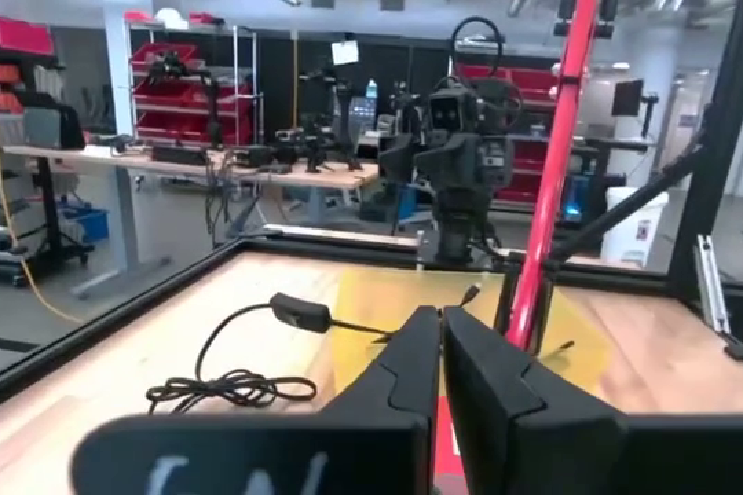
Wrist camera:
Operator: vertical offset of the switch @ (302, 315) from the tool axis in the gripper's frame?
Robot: It's 5.2 inches down.
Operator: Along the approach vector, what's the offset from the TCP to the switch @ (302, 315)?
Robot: 10.1 inches from the fingertips.
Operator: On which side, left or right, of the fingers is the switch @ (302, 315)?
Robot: Left, as far as I can tell.
